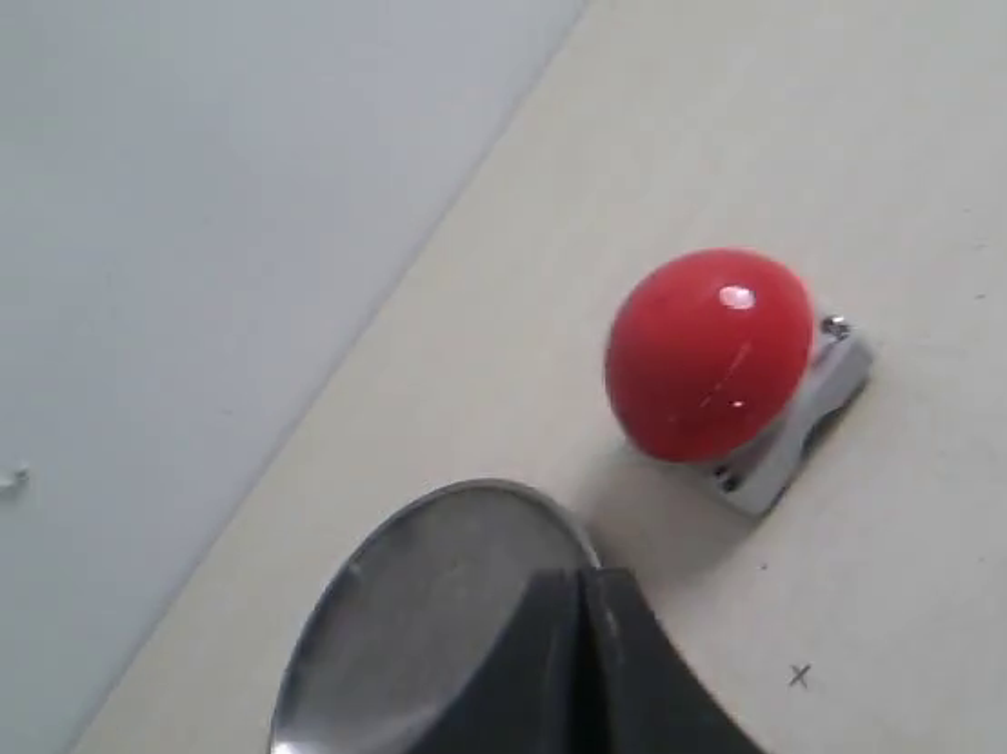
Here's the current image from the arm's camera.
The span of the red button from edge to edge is 77 millimetres.
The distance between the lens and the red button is 321 millimetres.
